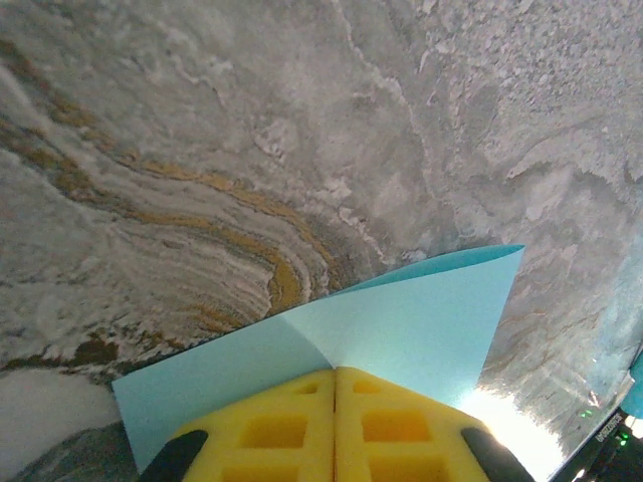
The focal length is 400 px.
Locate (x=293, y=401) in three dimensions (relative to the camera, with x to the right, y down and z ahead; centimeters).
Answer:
(-0.6, 3.0, 7.3)

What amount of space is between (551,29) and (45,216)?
0.346 ft

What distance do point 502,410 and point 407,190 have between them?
0.145 m

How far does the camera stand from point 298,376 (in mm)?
84

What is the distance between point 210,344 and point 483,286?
3.20 inches

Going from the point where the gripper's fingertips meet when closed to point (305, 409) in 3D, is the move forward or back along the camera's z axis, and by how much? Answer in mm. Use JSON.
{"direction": "back", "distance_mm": 22}

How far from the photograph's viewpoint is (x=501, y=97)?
0.291ft

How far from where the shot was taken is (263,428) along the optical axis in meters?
0.071

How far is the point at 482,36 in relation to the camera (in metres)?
0.078

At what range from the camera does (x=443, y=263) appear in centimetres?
10.0

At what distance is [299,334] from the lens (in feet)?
0.258

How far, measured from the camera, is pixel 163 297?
6.0cm

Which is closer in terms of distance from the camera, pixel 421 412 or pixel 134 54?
pixel 134 54

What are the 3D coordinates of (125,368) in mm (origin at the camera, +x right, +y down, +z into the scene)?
(-31, 20, 61)

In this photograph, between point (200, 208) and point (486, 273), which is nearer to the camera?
point (200, 208)

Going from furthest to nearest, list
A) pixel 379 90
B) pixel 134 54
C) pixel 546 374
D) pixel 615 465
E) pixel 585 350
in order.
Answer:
pixel 615 465 > pixel 585 350 > pixel 546 374 > pixel 379 90 > pixel 134 54

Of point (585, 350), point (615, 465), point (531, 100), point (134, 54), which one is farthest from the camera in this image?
point (615, 465)

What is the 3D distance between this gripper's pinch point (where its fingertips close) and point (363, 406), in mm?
23

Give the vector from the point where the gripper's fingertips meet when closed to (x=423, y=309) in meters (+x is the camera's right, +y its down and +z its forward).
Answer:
(0.023, -0.018, 0.008)

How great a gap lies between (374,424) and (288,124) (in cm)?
5.4

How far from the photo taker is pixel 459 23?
0.073 meters

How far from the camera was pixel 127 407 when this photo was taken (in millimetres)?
63

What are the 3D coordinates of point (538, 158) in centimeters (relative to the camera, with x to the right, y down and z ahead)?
(5.9, -2.3, 10.8)

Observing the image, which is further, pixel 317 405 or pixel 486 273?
pixel 486 273

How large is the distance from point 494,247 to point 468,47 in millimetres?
58

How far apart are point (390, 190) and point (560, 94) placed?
0.061 metres

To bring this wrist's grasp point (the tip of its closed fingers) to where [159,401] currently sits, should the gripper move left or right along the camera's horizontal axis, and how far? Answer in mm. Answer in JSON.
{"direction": "left", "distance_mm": 29}
